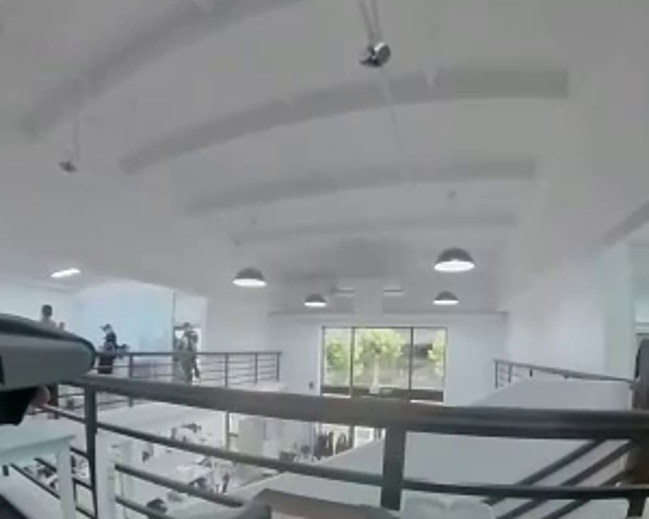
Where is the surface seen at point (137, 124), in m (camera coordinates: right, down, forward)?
(-2.322, -1.824, 3.878)

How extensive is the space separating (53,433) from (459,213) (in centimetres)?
623.0

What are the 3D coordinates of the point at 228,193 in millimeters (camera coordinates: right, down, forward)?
(-1657, -1188, 5714)

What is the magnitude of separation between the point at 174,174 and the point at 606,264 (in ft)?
19.13

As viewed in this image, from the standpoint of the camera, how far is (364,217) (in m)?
6.16

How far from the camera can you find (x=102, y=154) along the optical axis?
4.35m

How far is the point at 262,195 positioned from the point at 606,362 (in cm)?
526.3

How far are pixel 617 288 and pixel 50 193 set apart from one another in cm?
799.5

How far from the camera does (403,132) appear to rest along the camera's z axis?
4.12 m

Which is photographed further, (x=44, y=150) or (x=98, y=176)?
(x=98, y=176)

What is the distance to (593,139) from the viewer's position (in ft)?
8.56

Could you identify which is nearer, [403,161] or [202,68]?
[202,68]

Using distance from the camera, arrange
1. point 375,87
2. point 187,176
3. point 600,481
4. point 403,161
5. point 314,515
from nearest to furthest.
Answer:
1. point 314,515
2. point 600,481
3. point 375,87
4. point 403,161
5. point 187,176

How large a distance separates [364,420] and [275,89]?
11.894 ft

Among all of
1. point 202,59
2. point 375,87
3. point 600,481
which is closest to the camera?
point 600,481

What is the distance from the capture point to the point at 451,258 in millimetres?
4203

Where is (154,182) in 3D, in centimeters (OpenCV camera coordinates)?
(-279.3, -138.4, 523.0)

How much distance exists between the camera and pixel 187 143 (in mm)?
4334

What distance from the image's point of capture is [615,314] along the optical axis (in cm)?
268.5

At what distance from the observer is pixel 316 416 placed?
0.90 m

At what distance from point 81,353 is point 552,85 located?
4.22 m

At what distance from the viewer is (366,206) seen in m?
5.81
